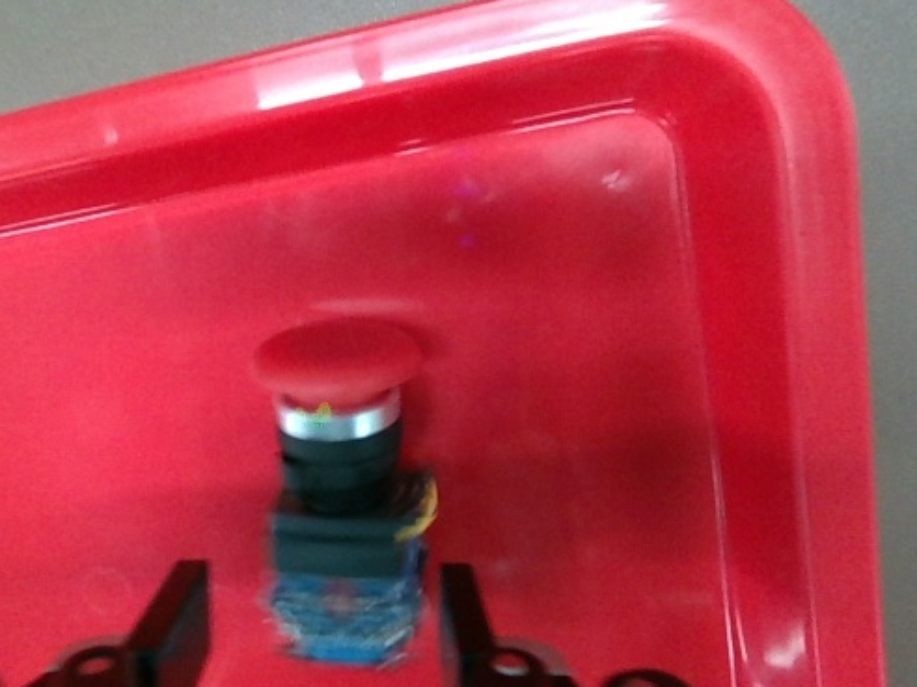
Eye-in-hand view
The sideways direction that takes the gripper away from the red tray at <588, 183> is left.
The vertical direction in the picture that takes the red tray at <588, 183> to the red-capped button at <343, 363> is down.
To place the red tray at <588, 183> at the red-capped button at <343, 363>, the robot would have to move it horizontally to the left in the image.
